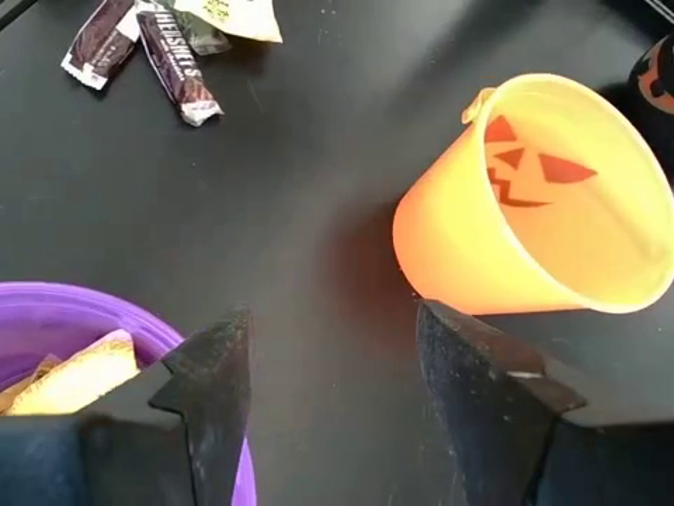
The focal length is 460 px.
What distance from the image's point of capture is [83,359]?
137 mm

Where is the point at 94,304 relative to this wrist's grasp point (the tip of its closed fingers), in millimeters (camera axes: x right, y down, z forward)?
(-81, 0, 37)

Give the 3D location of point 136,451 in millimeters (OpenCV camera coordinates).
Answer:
(-20, 20, 44)

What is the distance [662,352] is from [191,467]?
48.6 centimetres

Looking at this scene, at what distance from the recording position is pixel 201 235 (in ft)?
0.935

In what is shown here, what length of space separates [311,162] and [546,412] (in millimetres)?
289

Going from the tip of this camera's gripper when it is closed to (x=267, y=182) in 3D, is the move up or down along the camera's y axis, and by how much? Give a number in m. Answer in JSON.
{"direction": "up", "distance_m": 0.067}

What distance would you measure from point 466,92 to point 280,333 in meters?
0.288

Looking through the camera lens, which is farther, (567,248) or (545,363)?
(567,248)

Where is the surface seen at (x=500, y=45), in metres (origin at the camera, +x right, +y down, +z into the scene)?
(0.162, -0.207, 0.471)

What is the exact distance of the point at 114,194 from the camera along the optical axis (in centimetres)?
26.9

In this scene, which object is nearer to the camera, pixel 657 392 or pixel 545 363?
pixel 545 363

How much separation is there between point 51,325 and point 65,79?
7.86 inches

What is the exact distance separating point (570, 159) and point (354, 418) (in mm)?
231

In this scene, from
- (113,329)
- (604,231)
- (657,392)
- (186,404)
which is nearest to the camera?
(186,404)

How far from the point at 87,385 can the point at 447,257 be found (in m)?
0.215

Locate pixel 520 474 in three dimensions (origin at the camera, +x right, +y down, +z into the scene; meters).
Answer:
(0.027, 0.033, 0.072)

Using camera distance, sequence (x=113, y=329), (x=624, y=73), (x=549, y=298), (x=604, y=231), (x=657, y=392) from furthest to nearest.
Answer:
1. (x=624, y=73)
2. (x=657, y=392)
3. (x=604, y=231)
4. (x=549, y=298)
5. (x=113, y=329)

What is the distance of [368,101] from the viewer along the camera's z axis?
1.236ft

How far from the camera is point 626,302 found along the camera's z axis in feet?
0.858

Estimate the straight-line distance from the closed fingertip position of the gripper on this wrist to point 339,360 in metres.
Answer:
0.198

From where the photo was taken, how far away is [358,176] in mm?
350

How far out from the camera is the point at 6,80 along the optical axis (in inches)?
10.21

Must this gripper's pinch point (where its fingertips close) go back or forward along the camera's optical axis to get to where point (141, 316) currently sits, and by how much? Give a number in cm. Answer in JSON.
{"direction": "forward", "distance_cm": 4.1}

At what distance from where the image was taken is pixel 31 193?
0.815ft

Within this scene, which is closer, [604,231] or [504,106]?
[504,106]

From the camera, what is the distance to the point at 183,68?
0.965 feet
